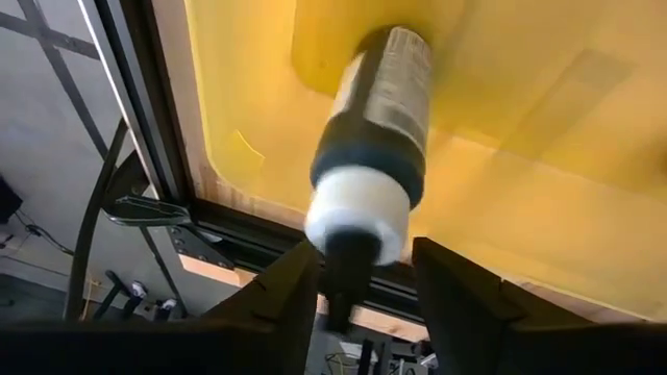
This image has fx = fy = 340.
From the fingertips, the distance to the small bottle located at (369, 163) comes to 3 cm.
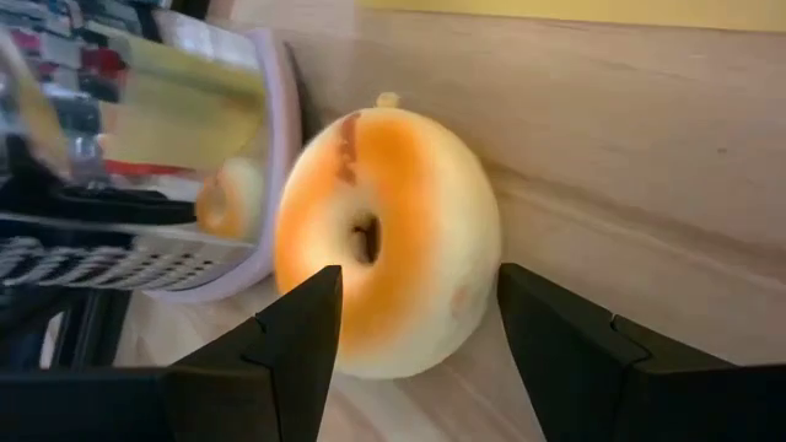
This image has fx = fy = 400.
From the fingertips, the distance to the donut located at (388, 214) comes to 2 cm.
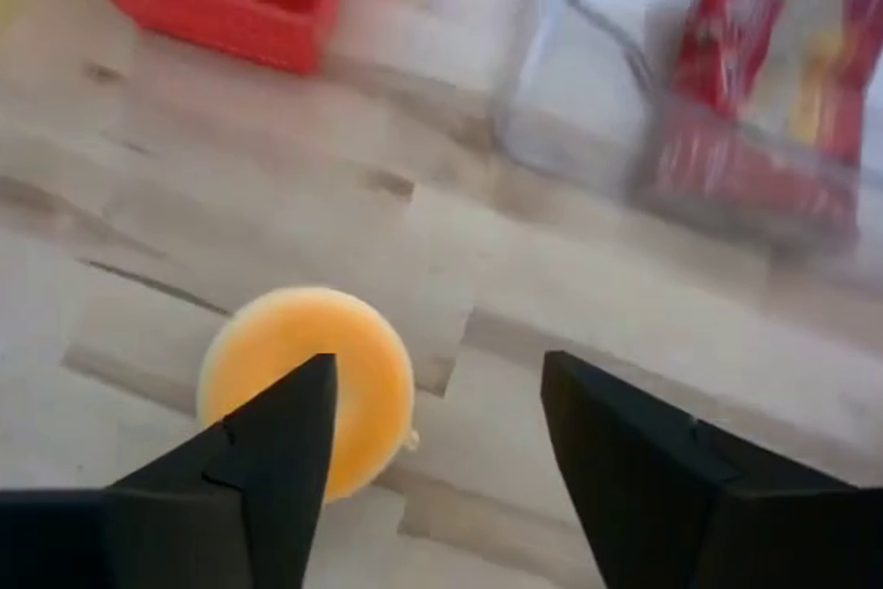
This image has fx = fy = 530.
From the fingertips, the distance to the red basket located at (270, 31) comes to 18 cm.
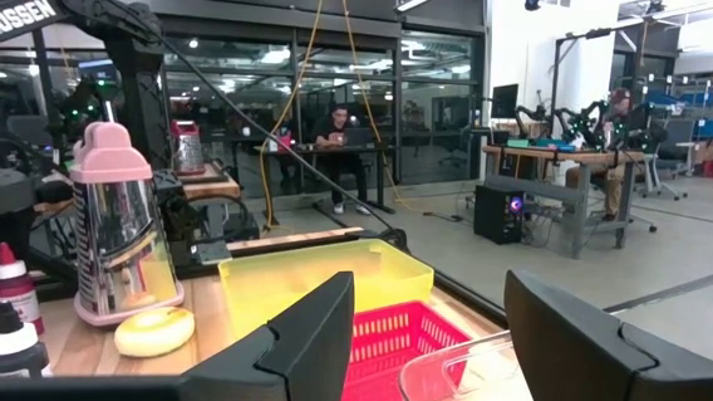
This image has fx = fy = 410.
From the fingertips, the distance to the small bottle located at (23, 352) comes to 39 cm.
